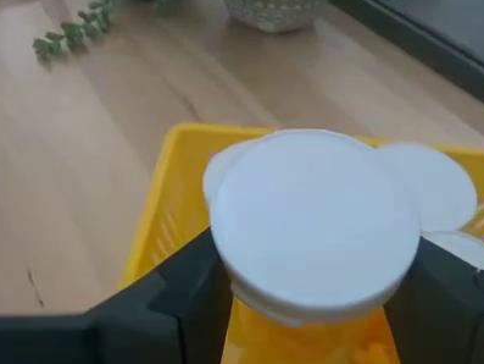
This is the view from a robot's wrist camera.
The depth of the basket near <173, 220> relative to the white cap near <313, 219>, from the camera's perspective: farther.
Horizontal move in the image needed to bring the basket near <173, 220> to the white cap near <313, 219>: right.
